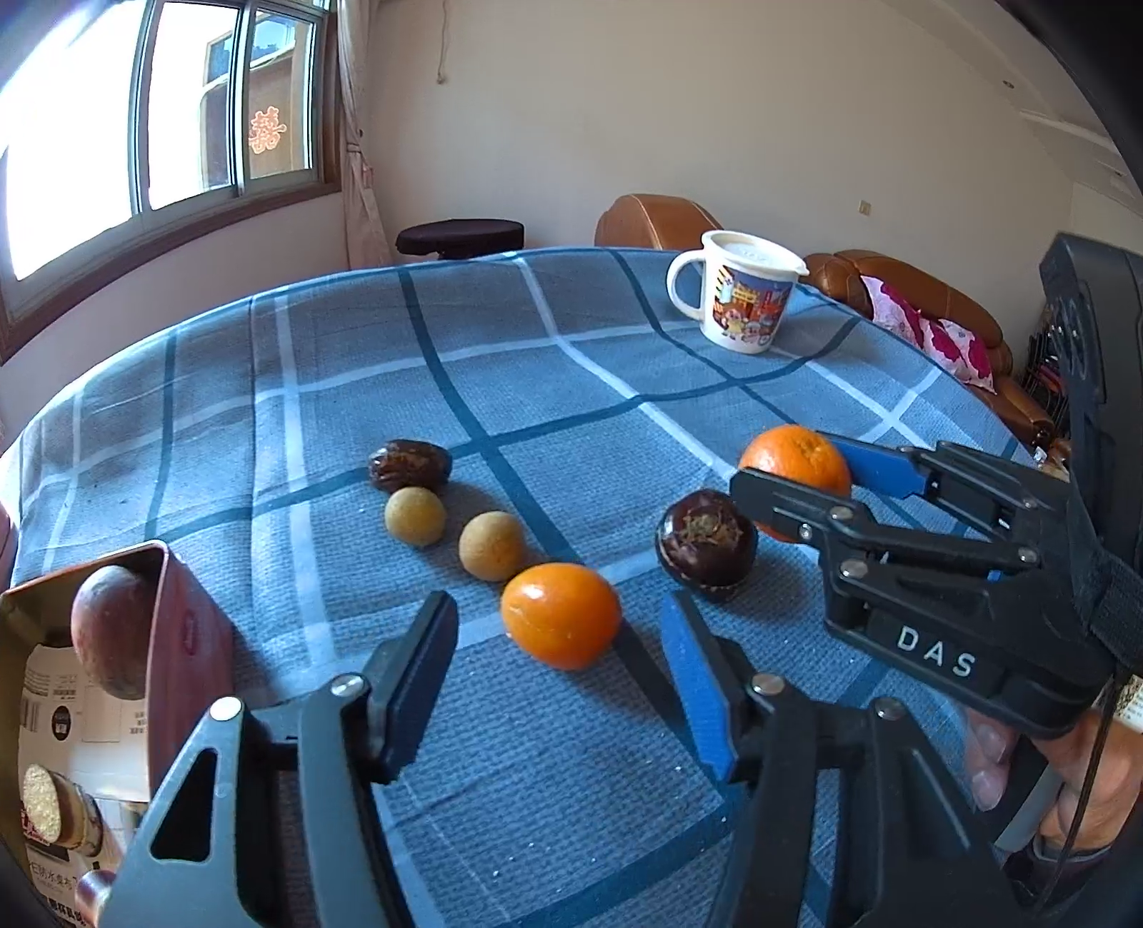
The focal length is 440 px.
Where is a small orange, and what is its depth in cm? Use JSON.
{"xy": [561, 614], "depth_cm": 13.1}
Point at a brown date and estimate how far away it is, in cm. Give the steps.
Pixel: (409, 464)
Opposite edges: (409, 439), (411, 486)
Size in the image = √((411 - 409)² + (486 - 439)²) = 47 px
Actual size ≈ 2.0 cm
Depth = focal length · actual size / size in the image = 440 · 2.0 / 47 = 18.7 cm
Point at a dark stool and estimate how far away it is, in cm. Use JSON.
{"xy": [461, 237], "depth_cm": 162.9}
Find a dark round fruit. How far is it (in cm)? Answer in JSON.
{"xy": [706, 542], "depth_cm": 16.1}
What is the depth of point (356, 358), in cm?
27.7
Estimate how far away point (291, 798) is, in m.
0.094
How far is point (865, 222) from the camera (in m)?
1.802
